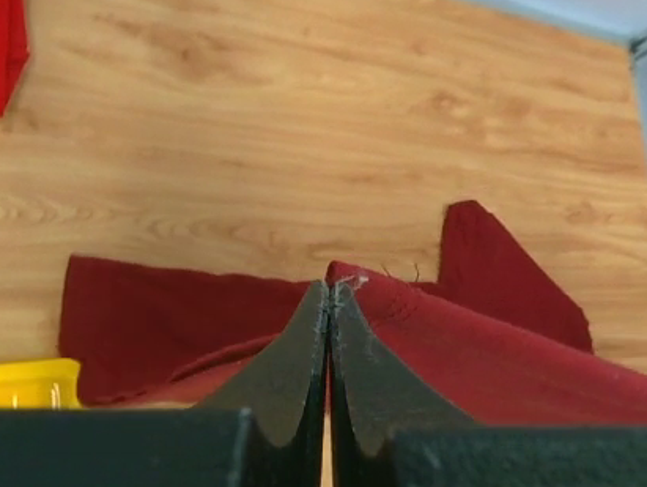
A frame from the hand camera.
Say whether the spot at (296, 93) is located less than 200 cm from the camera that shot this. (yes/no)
Yes.
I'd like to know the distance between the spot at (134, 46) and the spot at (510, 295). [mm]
490 mm.
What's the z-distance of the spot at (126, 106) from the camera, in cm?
56.3 cm.
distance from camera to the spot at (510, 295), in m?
0.718 m.
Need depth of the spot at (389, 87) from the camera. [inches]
27.6 in.
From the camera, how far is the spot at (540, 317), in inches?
28.7 in.
